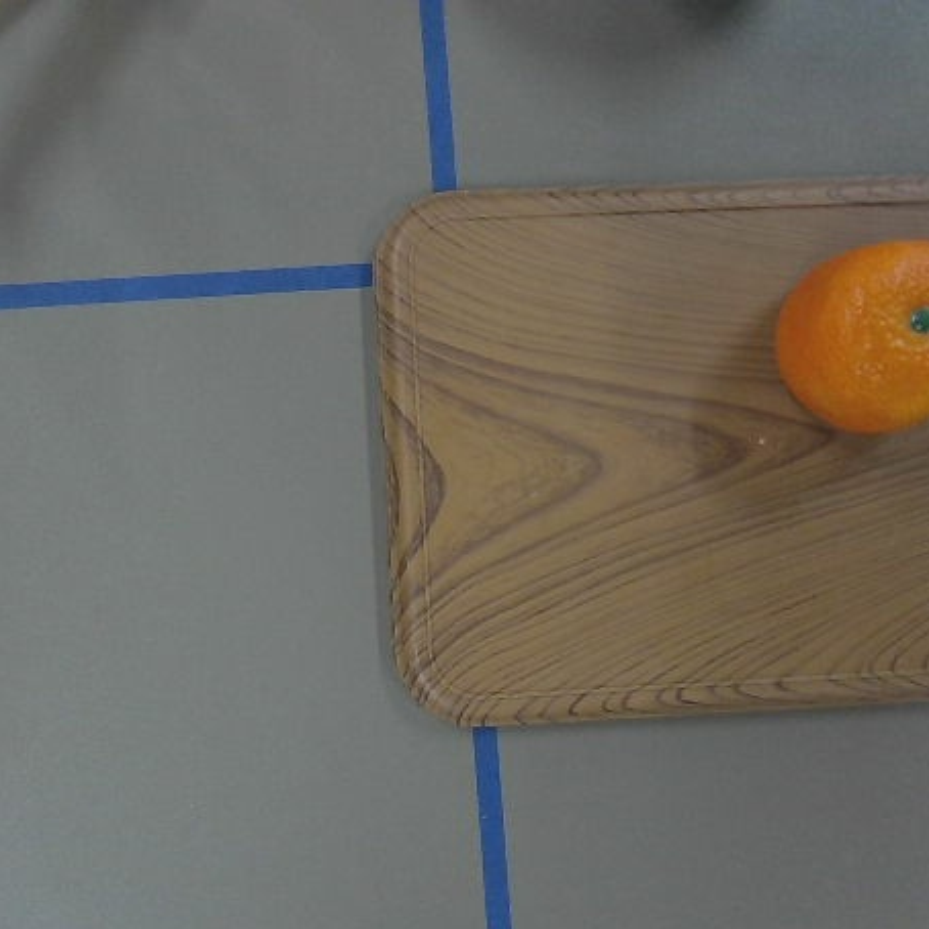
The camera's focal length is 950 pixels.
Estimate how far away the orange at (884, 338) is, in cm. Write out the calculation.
True span ≈ 6.7 cm
Edge pixels: (866, 245), (903, 428)
Apparent span = √((903 − 866)² + (428 − 245)²) = 187 px
Depth = focal length × true span / apparent span = 950 × 6.7 / 187 = 34.0 cm
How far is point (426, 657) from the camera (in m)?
0.377
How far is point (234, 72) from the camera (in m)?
0.395
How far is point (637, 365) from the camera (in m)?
0.380
